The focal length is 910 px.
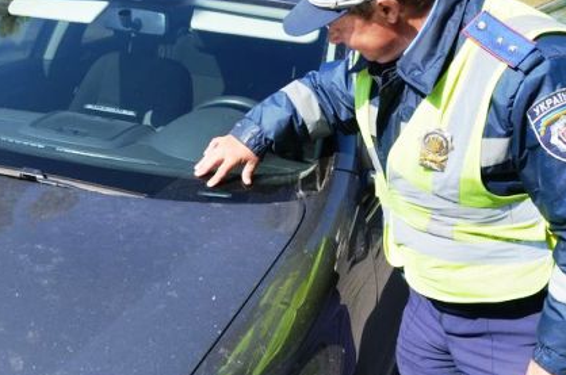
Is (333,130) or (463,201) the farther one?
(333,130)

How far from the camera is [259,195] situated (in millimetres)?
2300

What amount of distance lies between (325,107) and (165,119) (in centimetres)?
57

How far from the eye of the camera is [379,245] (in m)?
2.62

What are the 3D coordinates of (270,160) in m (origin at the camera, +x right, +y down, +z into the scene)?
(-0.04, -0.07, 2.44)

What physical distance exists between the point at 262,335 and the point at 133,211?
532mm

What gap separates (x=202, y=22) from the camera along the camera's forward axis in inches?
115

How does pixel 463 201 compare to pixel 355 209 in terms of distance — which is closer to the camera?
pixel 463 201

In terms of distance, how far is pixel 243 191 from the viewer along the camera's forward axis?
2311 millimetres

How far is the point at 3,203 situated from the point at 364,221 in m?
0.96

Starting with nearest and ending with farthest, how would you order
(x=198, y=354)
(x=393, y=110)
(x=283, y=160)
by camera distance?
1. (x=198, y=354)
2. (x=393, y=110)
3. (x=283, y=160)

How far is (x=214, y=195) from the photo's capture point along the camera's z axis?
228 cm

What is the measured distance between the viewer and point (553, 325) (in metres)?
1.87

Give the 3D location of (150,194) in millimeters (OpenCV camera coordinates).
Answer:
(-332, 17, 2258)

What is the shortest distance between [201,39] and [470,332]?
1.32 m

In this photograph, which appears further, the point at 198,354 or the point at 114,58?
the point at 114,58

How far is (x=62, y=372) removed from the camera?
5.30 ft

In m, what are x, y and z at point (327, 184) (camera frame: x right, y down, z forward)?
(0.11, -0.01, 2.39)

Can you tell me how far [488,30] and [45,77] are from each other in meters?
1.62

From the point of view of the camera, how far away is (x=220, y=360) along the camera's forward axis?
67.2 inches

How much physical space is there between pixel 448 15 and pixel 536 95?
10.2 inches

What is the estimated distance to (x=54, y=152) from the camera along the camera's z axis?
95.8 inches

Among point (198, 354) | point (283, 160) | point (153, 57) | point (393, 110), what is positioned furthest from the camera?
point (153, 57)
